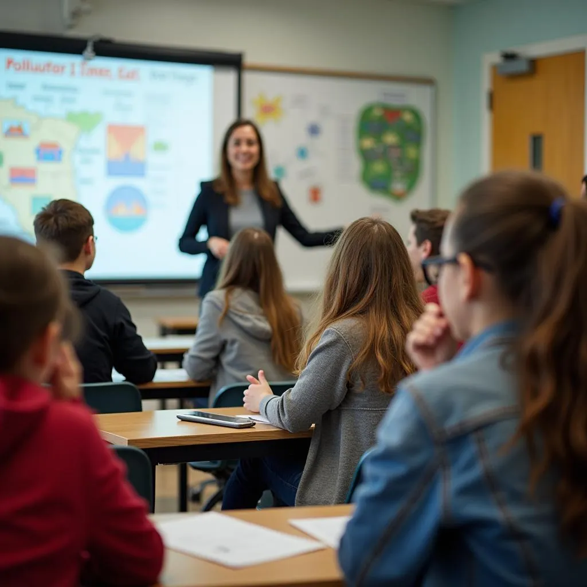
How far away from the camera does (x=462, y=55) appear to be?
20.9 ft

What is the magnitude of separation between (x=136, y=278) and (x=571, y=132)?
2.81 m

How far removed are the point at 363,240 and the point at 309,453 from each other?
1.89 feet

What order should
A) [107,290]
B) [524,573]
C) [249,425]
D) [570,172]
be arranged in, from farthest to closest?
[570,172]
[107,290]
[249,425]
[524,573]

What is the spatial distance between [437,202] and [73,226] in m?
3.99

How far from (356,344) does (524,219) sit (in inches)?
43.7

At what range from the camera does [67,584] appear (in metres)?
1.15

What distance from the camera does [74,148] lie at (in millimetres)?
5258

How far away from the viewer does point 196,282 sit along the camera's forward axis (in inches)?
222

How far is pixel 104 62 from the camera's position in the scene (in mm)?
5277

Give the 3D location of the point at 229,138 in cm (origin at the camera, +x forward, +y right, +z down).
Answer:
(455, -32, -79)

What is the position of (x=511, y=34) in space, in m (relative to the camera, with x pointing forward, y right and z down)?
(5.87, 1.43, -1.70)

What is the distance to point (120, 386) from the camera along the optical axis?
275cm

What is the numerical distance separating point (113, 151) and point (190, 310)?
1104 millimetres

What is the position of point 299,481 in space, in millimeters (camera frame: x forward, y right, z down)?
(2463, 17, 518)

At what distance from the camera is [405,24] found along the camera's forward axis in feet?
20.5

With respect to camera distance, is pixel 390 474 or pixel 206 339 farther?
pixel 206 339

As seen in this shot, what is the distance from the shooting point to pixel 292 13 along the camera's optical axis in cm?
586

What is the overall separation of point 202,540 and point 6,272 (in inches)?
21.8

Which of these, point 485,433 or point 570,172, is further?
point 570,172

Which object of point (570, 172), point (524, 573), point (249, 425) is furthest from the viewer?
point (570, 172)

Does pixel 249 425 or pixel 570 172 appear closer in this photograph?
pixel 249 425

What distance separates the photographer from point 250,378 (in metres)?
2.54
